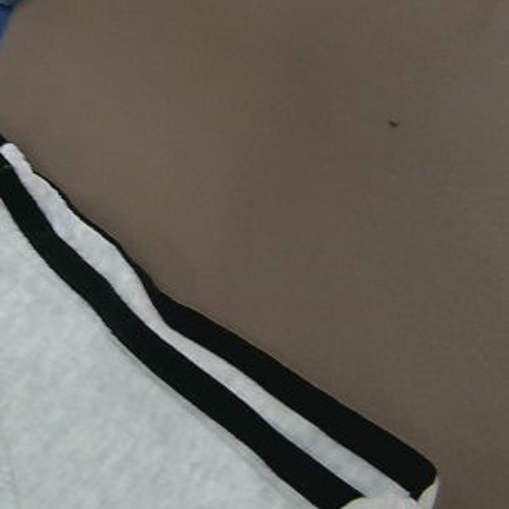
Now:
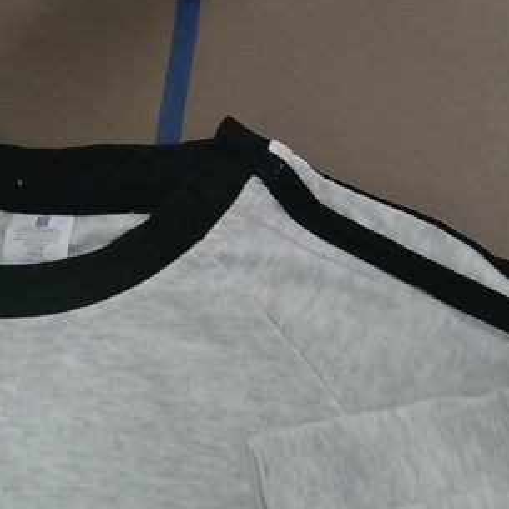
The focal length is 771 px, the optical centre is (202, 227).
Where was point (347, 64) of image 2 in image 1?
[109, 89]
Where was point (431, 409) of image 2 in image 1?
[57, 411]
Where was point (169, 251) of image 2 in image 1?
out of view
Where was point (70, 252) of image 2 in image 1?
out of view
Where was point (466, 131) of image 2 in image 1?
[184, 168]
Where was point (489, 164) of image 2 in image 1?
[193, 202]
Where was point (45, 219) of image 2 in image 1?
out of view
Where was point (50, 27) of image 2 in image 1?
out of view
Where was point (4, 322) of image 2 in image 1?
out of view
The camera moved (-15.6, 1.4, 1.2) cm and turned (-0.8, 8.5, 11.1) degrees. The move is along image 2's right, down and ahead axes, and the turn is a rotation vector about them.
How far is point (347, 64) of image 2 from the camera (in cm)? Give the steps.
Same point in image 1: (109, 89)
Lens distortion: small
Without the rotation = (109, 89) rotated by (0.8, -8.5, -11.1) degrees = (-37, 106)
Shift in x = -37 - 347 = -384 px
Pixels from centre = -37 - 202 = -239 px
Depth = (focal length · move right - pixels from centre · move ahead) / shift = (771 · (-15.6) - (-239) · 1.2) / (-384) = (-12027.6 - (-286.8)) / (-384) = -11740.8 / (-384) = 30.6 cm
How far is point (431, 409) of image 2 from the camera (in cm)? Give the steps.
Same point in image 1: (57, 411)
Lens distortion: small
Without the rotation = (57, 411) rotated by (0.8, -8.5, -11.1) degrees = (-25, 443)
Shift in x = -25 - 431 = -456 px
Pixels from centre = -25 - 202 = -227 px
Depth = (focal length · move right - pixels from centre · move ahead) / shift = (771 · (-15.6) - (-227) · 1.2) / (-456) = (-12027.6 - (-272.4)) / (-456) = -11755.2 / (-456) = 25.8 cm
